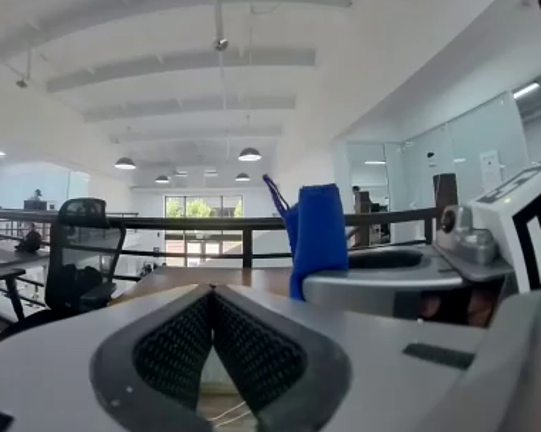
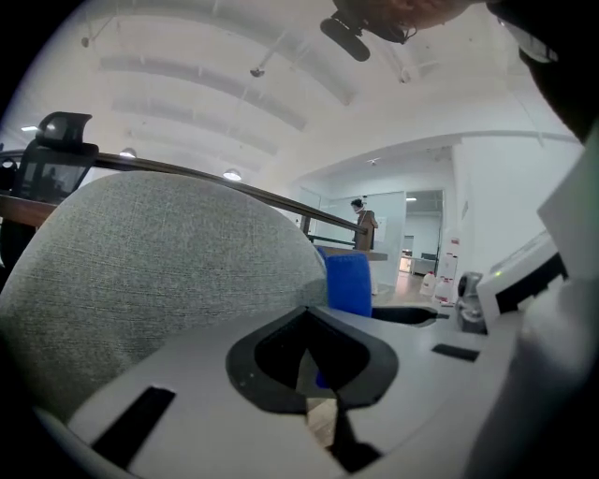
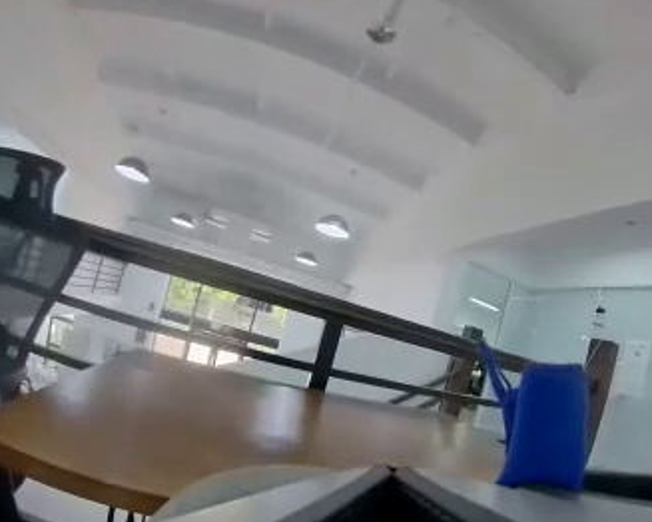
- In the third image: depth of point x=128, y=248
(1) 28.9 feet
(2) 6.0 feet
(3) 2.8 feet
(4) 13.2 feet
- (3) 2.8 feet
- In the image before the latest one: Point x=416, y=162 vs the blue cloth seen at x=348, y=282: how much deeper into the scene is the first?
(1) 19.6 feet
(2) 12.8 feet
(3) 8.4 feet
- (3) 8.4 feet
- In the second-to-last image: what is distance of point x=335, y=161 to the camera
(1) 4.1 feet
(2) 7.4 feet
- (2) 7.4 feet
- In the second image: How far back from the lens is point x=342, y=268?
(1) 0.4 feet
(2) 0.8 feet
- (1) 0.4 feet
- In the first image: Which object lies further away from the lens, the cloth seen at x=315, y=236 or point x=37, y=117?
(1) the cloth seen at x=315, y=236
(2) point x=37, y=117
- (2) point x=37, y=117
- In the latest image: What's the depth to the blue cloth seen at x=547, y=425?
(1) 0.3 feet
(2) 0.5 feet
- (1) 0.3 feet
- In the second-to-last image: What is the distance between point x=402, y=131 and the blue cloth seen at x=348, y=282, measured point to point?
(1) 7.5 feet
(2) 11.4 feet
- (1) 7.5 feet
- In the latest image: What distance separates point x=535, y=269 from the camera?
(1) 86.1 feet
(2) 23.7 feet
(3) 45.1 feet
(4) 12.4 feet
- (4) 12.4 feet
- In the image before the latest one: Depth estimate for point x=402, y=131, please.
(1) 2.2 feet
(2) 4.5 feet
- (2) 4.5 feet
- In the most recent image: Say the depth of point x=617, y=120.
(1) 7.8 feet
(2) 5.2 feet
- (2) 5.2 feet
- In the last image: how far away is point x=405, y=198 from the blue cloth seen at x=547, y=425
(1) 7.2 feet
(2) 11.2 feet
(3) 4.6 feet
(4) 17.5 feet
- (4) 17.5 feet
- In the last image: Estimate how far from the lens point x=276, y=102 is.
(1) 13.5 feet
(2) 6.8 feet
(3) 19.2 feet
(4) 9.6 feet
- (1) 13.5 feet
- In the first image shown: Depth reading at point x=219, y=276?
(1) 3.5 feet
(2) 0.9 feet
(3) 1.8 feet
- (1) 3.5 feet
